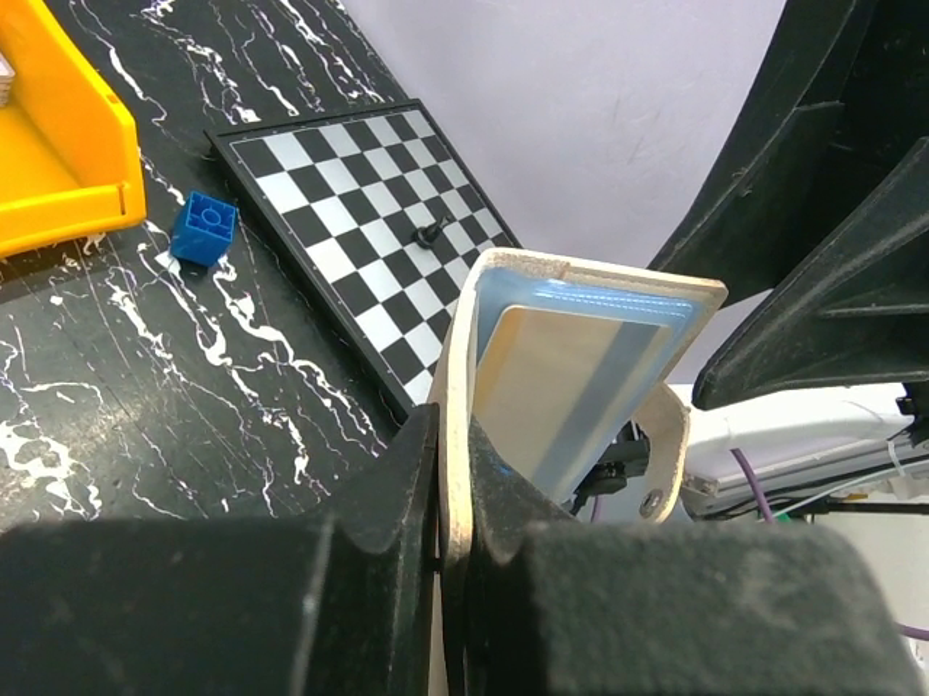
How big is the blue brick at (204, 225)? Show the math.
Actual span ≈ 4.9 cm
Opposite edges: (192, 261), (215, 199)
Apparent span = √((215 − 192)² + (261 − 199)²) = 66 px
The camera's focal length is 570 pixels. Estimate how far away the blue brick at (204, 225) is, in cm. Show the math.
Distance from the camera = focal length × actual span / apparent span = 570 × 4.9 / 66 = 42.3 cm
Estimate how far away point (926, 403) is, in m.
0.411
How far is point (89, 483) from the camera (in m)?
0.324
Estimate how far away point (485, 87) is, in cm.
69.4
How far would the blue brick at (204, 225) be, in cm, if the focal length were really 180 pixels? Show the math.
Distance from the camera = focal length × actual span / apparent span = 180 × 4.9 / 66 = 13.4 cm
